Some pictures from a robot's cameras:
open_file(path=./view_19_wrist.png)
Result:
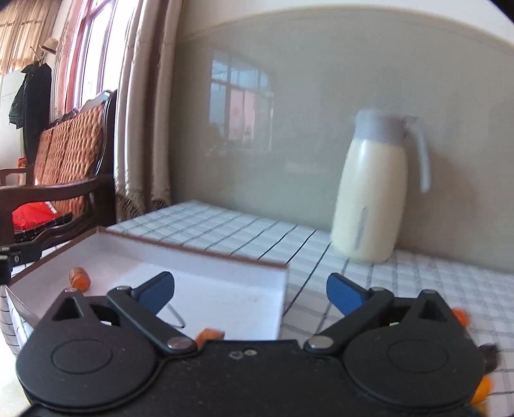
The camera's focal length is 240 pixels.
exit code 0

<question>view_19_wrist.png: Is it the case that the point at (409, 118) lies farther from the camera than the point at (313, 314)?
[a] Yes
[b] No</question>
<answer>[a] Yes</answer>
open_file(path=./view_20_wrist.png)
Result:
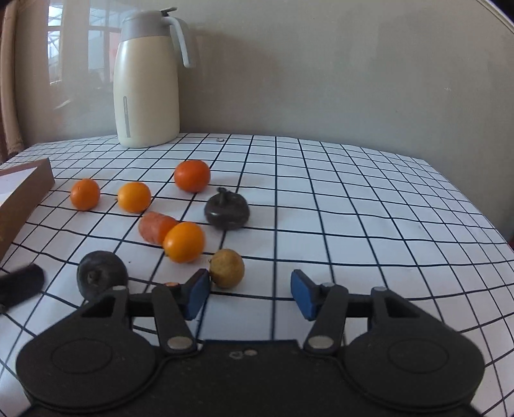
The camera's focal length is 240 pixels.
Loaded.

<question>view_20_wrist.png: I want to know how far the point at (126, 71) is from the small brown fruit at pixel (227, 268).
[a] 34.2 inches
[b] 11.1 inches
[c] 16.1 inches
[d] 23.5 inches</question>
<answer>[c] 16.1 inches</answer>
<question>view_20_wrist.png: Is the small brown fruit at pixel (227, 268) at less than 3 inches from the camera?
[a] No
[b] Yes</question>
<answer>[a] No</answer>
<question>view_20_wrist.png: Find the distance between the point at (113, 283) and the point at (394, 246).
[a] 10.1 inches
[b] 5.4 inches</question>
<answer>[a] 10.1 inches</answer>
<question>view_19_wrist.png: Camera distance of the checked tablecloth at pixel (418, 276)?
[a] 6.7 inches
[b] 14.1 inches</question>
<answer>[b] 14.1 inches</answer>
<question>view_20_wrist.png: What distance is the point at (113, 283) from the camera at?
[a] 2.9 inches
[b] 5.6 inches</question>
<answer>[b] 5.6 inches</answer>
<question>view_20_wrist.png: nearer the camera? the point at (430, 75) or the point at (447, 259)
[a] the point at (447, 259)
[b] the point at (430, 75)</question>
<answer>[a] the point at (447, 259)</answer>
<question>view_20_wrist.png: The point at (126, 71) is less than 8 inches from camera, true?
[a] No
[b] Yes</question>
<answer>[a] No</answer>
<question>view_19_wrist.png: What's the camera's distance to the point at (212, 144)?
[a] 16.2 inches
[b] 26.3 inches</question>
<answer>[b] 26.3 inches</answer>
